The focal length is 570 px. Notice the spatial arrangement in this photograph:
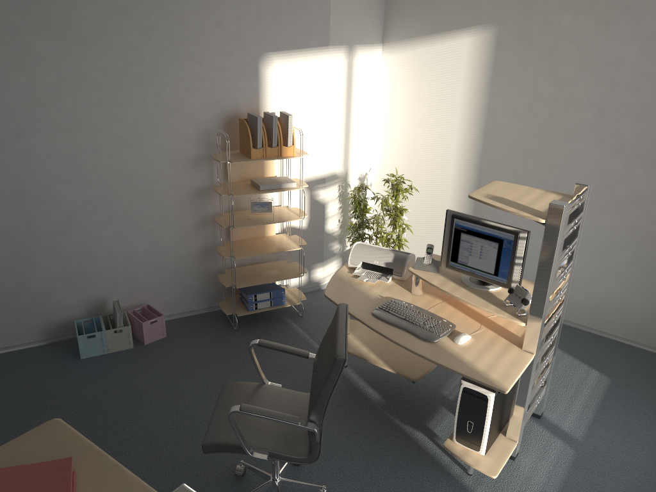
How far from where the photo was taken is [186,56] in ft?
13.3

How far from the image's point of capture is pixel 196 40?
4042 mm

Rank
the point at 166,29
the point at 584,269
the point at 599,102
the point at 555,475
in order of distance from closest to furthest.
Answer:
the point at 555,475
the point at 166,29
the point at 599,102
the point at 584,269

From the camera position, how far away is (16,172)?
3825 millimetres

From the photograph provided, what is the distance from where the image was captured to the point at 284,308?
4929 mm

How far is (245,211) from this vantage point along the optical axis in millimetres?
4581

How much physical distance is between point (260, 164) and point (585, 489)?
3.12 m

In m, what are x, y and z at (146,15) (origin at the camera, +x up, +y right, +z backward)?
(1.56, -1.23, -3.84)

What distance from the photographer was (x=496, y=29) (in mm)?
4480

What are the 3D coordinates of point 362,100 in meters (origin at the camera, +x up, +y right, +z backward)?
(1.30, 0.31, -5.08)

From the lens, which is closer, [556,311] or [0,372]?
[556,311]

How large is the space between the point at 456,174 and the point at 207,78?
2.28 metres

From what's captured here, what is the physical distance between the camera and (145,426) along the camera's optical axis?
349cm

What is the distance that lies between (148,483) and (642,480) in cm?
274

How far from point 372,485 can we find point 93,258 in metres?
2.61

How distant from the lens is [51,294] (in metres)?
4.22

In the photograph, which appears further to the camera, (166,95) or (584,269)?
(584,269)

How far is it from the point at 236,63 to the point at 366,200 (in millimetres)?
1715

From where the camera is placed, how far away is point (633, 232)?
4305 millimetres

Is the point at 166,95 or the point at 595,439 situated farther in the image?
the point at 166,95

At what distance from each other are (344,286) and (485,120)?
2.05m

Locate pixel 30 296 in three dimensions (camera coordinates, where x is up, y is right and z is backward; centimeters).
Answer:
(-37, -217, -415)

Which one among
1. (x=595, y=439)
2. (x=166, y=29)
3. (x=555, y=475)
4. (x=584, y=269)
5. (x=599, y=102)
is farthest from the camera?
(x=584, y=269)
